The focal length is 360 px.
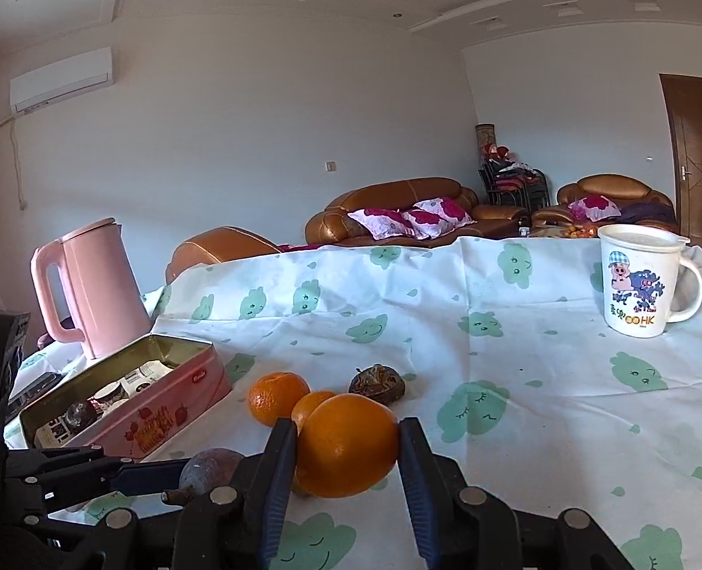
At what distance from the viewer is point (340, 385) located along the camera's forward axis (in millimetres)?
288

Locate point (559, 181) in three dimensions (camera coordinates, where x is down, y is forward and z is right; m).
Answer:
(-1.349, 3.702, 2.532)

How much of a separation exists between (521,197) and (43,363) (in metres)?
4.261

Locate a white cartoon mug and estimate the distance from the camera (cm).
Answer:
[640, 279], 24.7 cm

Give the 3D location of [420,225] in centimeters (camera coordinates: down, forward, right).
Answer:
(-48.6, 279.7, 55.1)

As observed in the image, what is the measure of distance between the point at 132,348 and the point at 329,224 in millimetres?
2494

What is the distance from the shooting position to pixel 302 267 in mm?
531

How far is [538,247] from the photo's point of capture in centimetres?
40.9

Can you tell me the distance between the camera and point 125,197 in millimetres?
2094

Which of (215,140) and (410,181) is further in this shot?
(410,181)

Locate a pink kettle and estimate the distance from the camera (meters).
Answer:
[88, 286], 0.457 meters

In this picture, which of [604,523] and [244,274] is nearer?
[604,523]

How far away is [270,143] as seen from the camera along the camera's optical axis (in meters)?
2.729

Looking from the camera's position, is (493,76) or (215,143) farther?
(493,76)

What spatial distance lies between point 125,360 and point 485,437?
0.384 meters

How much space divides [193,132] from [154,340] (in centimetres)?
251.0

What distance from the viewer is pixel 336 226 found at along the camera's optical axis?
2.765m

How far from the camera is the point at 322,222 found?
9.322 ft

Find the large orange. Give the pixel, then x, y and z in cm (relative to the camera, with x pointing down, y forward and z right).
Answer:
(346,444), at (5.0, 10.3, -0.1)

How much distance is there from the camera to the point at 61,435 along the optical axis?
0.253m
